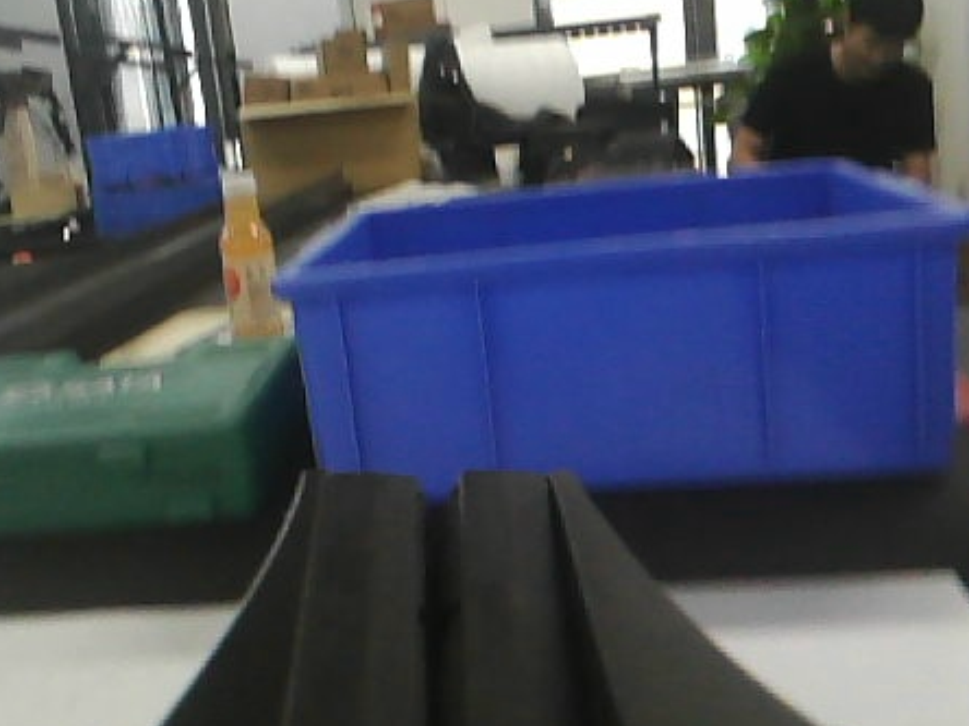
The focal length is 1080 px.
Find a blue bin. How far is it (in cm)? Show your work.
Pixel: (692, 328)
Endpoints: (300, 347), (954, 312)
Size in pixels = sqrt((954 - 300)^2 + (347 - 312)^2) = 655 px
Real size ≈ 44.1 cm
Depth = focal length * real size / size in pixels = 1080 * 44.1 / 655 = 72.7 cm
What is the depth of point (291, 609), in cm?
9.3
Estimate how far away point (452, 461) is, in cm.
77.3
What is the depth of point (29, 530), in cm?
81.0
